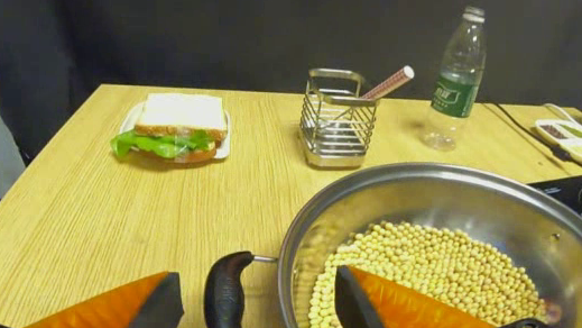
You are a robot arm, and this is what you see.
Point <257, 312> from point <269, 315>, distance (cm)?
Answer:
0.9 cm.
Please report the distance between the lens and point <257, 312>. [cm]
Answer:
24.3 cm.
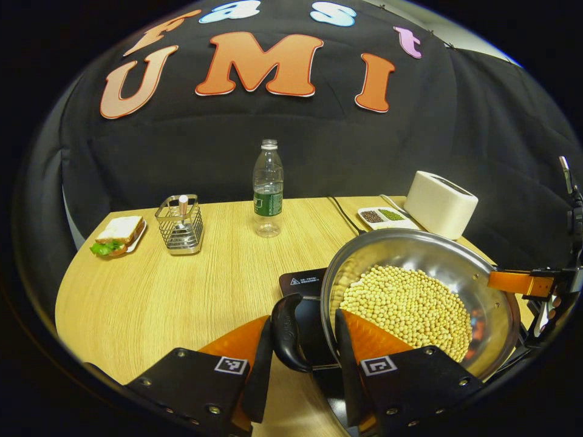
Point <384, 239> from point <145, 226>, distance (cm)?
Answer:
53.0 cm.
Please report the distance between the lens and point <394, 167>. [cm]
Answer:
74.2 cm.
